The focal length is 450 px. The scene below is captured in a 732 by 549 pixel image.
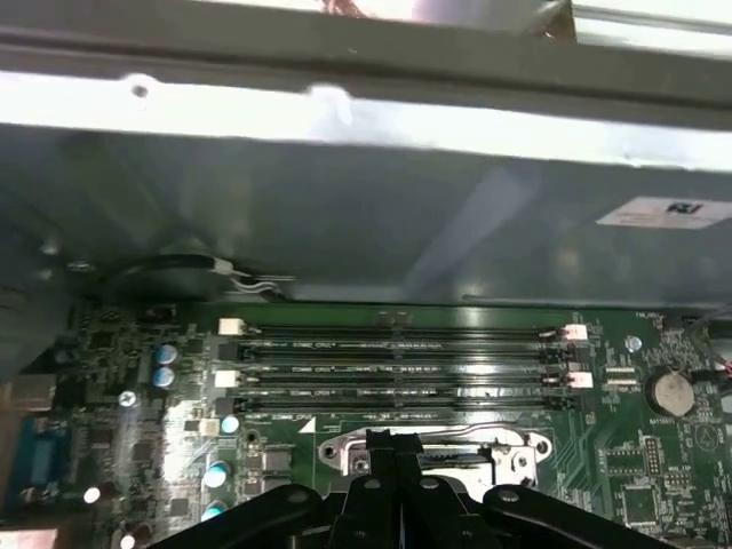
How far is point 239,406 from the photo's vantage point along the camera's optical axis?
0.177 metres

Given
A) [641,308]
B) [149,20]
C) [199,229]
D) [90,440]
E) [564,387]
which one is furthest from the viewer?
[641,308]

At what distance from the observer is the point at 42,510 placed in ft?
0.534

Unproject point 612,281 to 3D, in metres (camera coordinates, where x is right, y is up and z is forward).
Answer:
(0.094, -0.001, 0.172)

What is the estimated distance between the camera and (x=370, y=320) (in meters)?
0.206

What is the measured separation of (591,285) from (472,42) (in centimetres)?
14.2

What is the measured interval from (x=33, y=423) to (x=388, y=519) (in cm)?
15.4

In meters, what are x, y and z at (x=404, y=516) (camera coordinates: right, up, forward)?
(0.009, -0.057, 0.108)

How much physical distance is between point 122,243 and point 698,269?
0.619 ft

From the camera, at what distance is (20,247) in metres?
0.119

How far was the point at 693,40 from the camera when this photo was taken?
30.2 cm

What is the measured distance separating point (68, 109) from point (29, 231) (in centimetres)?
8.2

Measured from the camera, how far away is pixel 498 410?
20.3 cm

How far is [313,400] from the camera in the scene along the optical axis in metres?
0.194

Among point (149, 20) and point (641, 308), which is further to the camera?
point (641, 308)

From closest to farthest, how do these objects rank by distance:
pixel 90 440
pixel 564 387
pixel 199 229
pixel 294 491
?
1. pixel 294 491
2. pixel 199 229
3. pixel 90 440
4. pixel 564 387

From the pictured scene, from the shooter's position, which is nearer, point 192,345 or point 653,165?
point 653,165

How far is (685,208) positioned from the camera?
10.7 cm

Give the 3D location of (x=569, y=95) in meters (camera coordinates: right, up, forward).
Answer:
(0.029, 0.026, 0.064)

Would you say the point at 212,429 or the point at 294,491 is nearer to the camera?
the point at 294,491

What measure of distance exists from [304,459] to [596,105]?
0.171 m

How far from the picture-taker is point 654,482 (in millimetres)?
207
